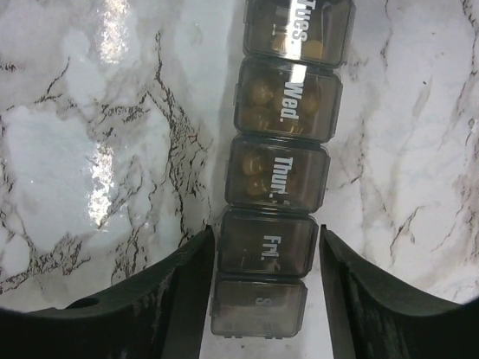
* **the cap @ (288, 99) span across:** 3cm
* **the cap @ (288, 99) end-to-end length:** 4cm
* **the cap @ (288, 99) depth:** 13cm
